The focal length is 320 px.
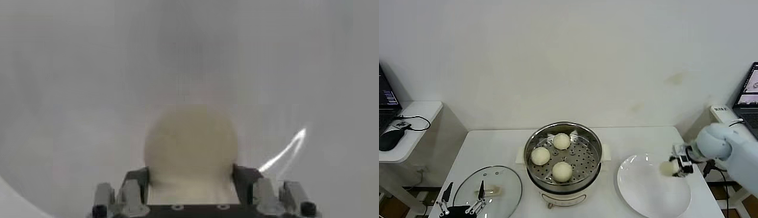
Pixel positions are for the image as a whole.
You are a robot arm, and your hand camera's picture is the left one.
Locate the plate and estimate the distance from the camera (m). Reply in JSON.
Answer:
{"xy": [61, 63], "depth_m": 0.251}

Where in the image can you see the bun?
(188, 146)

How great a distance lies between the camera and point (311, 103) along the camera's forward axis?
0.320 metres

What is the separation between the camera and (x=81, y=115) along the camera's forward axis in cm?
26.2

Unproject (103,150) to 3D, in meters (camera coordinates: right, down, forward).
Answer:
(-0.075, 0.036, 0.272)

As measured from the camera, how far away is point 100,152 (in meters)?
0.271

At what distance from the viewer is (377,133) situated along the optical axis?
0.359m

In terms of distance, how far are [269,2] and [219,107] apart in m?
0.105

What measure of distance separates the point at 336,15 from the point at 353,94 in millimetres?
86

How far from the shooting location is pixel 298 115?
1.047 feet

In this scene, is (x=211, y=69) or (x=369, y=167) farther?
(x=369, y=167)

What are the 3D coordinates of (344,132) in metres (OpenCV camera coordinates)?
(0.165, 0.025, 0.345)

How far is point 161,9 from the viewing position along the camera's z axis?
0.876 ft

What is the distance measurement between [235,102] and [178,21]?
91mm

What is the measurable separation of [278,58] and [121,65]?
14.6cm

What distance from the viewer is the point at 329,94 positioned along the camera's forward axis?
0.331 m

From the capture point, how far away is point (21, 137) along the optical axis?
248 millimetres

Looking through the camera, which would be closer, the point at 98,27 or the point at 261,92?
the point at 98,27

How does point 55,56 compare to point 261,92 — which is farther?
point 261,92
